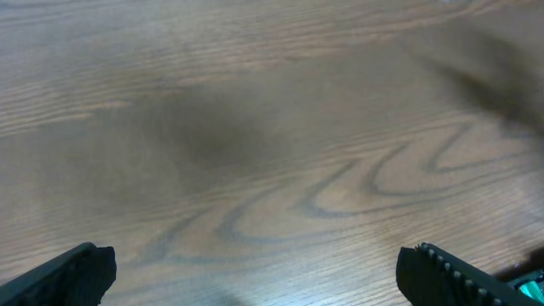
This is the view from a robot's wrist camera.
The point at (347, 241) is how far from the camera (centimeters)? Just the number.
42.0

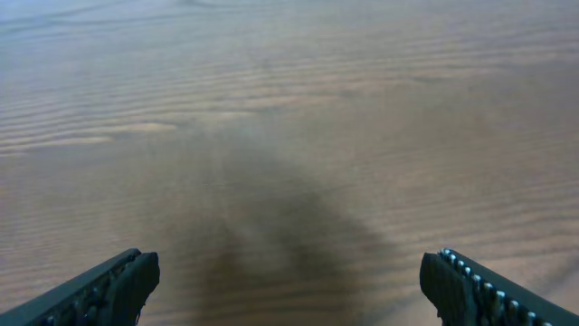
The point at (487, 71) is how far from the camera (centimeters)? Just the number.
30.1

